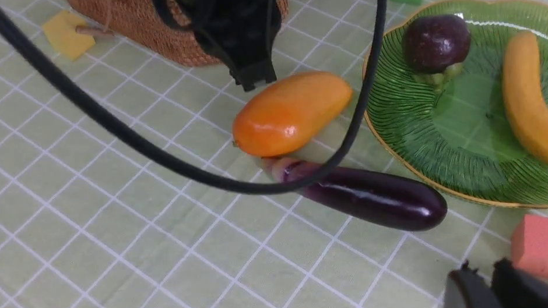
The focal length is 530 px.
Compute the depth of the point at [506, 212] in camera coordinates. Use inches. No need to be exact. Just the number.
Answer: 18
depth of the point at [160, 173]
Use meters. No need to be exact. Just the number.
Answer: 0.51
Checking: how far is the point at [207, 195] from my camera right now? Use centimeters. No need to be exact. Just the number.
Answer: 49
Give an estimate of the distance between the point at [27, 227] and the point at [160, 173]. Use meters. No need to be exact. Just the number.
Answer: 0.13
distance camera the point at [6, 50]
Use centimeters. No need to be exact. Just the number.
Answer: 63
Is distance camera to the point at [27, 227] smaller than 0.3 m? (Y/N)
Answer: N.
